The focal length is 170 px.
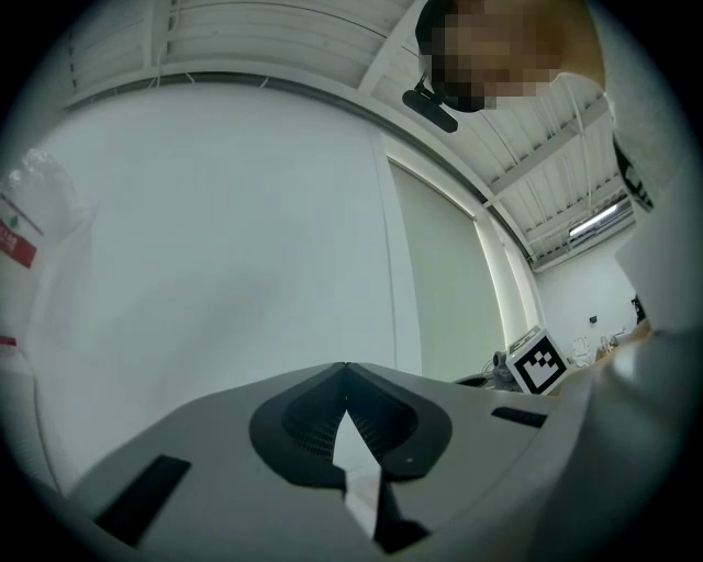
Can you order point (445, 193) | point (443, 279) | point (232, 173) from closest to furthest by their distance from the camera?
point (232, 173) < point (443, 279) < point (445, 193)

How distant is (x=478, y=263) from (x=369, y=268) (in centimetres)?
152.0

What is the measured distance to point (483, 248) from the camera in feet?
5.453

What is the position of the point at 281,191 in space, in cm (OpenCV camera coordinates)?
(-19.1, -25.3, 40.8)

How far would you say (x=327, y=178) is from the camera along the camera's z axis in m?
0.512

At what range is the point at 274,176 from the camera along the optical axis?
41.7 cm

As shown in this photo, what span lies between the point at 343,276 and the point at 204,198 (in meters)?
0.403

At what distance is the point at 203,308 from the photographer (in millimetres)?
241

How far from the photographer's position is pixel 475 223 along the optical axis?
1.798 m

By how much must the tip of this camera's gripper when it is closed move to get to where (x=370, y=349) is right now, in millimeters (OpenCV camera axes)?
(38, 101, 249)

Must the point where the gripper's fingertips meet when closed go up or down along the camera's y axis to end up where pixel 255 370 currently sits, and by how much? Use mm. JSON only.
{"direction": "down", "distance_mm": 102}

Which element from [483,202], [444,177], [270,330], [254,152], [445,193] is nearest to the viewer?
[270,330]

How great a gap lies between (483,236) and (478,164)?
2.914ft

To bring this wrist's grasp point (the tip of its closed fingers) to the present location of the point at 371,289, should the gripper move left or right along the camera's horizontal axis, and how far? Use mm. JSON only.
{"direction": "right", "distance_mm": 47}

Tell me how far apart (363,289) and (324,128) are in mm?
872

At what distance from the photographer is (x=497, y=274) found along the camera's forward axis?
4.940ft

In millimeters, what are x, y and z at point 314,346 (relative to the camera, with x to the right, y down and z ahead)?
(-70, 127, 309)

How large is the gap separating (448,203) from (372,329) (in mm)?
1838

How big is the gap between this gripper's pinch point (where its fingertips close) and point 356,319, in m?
0.263

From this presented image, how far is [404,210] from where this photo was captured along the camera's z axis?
40.00 inches

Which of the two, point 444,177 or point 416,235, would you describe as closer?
point 416,235

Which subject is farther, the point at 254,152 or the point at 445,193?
the point at 445,193

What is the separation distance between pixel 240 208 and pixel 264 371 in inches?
14.48

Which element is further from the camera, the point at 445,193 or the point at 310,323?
the point at 445,193

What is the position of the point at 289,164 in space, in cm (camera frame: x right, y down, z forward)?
(-20.2, -39.3, 46.2)

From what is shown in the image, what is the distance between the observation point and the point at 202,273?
0.847 ft

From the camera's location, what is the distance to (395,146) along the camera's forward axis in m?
1.127
